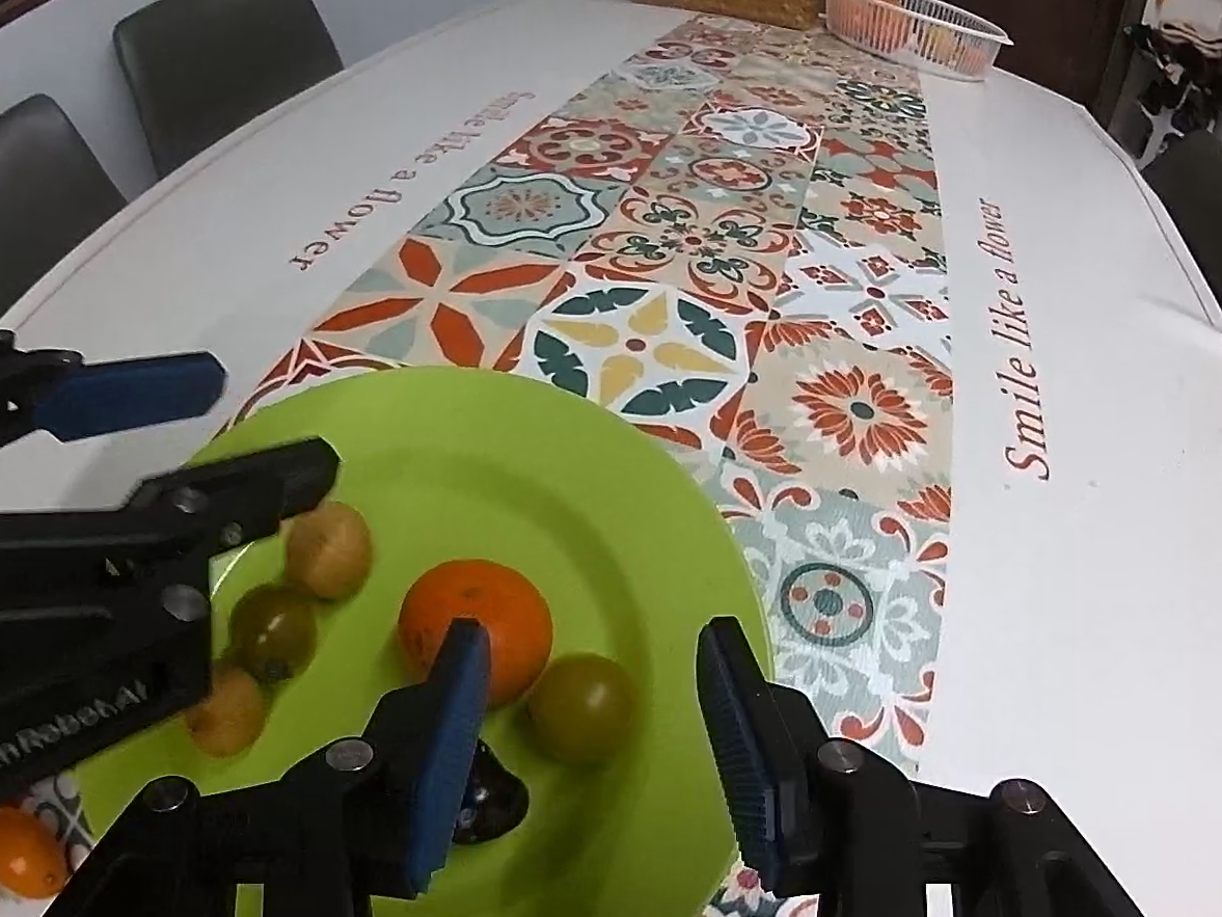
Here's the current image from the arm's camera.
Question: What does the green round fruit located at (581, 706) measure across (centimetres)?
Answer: 2.7 cm, roughly.

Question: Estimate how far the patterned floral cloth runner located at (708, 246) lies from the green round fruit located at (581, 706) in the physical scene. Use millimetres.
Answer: roughly 250 mm

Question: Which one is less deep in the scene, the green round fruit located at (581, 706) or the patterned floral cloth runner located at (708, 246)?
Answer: The green round fruit, by the look of it.

